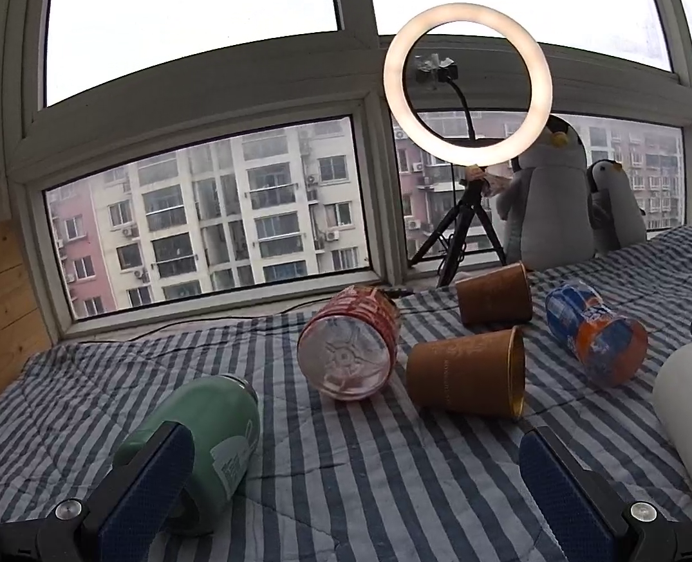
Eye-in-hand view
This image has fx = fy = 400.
Prompt: For this image, determine the depth of the spot at (520, 135). Answer in inches. Roughly is fine.
Response: 20 inches

Prompt: Give me the range from the camera to the spot at (629, 152). Answer in inches. Roughly is fine.
Response: 29 inches

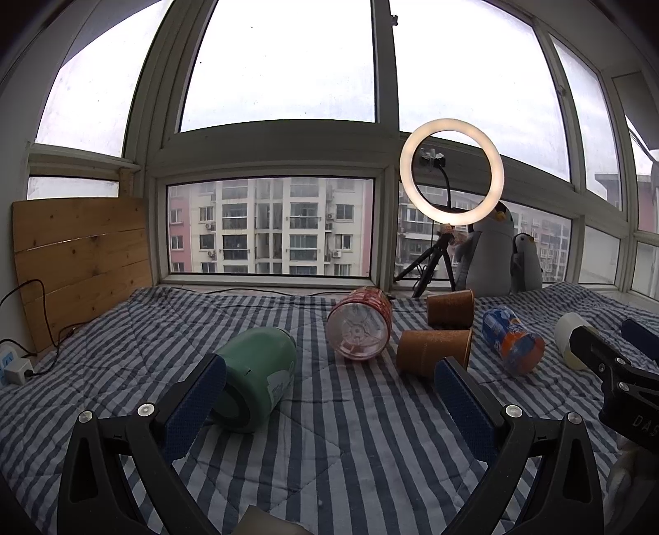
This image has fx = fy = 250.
Prompt: For this image, determine the depth of the spot at (221, 403). Answer in inches. Roughly is fine.
Response: 7 inches

Prompt: Give me the range from the camera to the spot at (231, 270). Answer in inches. Roughly is fine.
Response: 28 inches

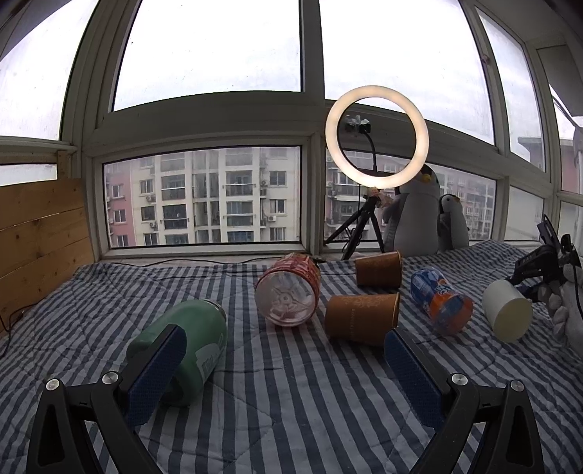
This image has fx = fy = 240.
Prompt: For this image, determine the depth of the spot at (341, 110). Answer in inches. Roughly is fine.
Response: 20 inches

Prompt: Give me the range from the camera to the spot at (412, 197). Answer in inches. Roughly is fine.
Response: 24 inches

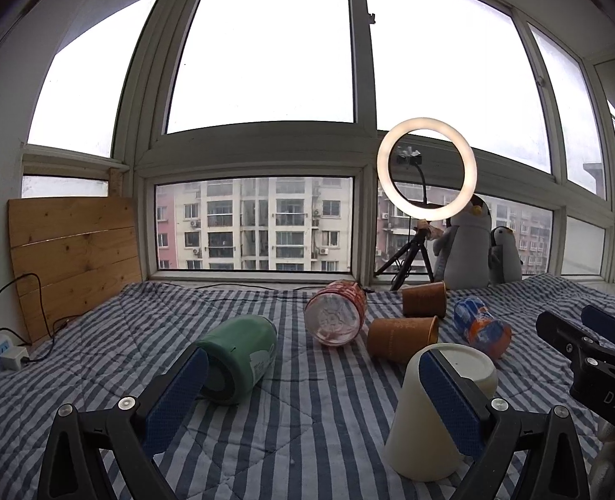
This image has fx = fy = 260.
Prompt: For this image, determine the depth of the spot at (100, 355). Answer in inches. Roughly is fine.
Response: 10 inches

Prompt: Give me the range from the camera to the spot at (226, 342). Answer in inches. Roughly is fine.
Response: 9 inches

